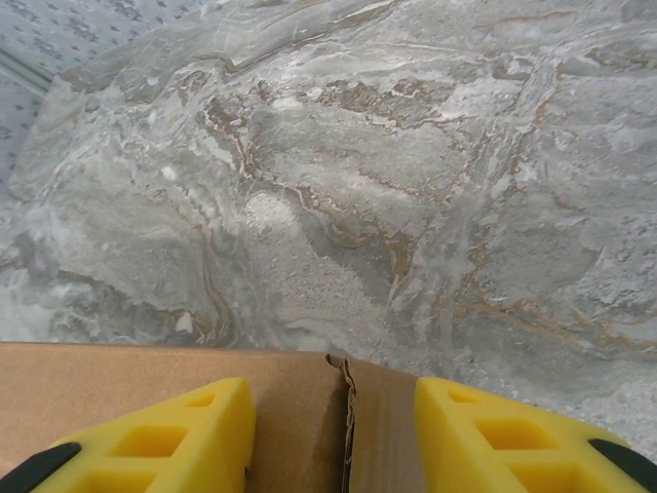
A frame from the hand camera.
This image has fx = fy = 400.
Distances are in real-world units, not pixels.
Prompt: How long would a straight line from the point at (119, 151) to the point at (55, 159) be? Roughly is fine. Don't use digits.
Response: Seventeen centimetres.

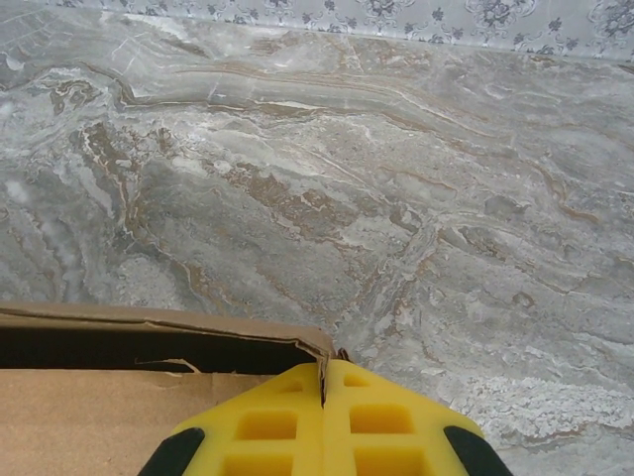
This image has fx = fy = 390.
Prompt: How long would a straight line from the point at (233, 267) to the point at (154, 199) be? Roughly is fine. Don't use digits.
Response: Ten centimetres.

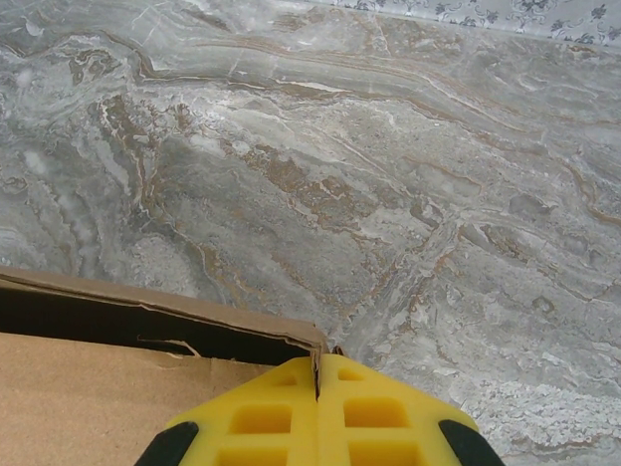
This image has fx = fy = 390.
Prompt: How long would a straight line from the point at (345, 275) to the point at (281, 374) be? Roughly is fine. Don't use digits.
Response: Twenty-one centimetres.

